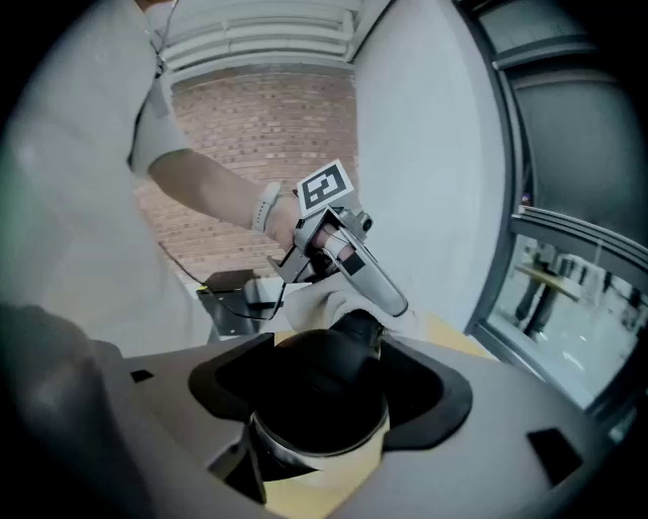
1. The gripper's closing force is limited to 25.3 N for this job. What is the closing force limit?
25.3 N
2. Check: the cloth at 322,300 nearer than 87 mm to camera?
Nope.
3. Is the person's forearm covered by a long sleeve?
No, it's bare.
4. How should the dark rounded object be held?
Grip it firmly from both sides and keep it level in case it holds something.
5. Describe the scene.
A person in a pale short-sleeved top is holding a handheld device with a square black-and-white marker on it, beside some white fabric. In the foreground, black gripper fingers are around a dark, rounded object. Behind are a brick surface, a plain pale wall and dark-framed glass.
